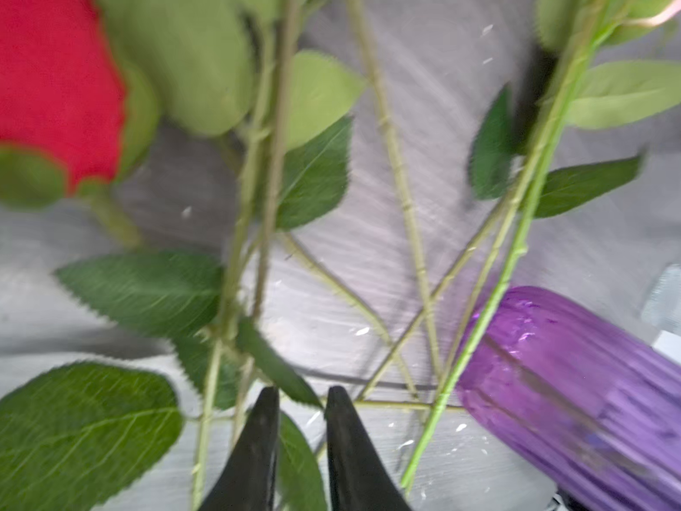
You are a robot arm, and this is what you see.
### To open up the sideways distance to the green leaf at x=627, y=90, should the arm shift left or right as seen by the wrist camera?
Left

### After mirroring the image top-to-bottom, is the green leaf at x=627, y=90 on the left or right side?
Right

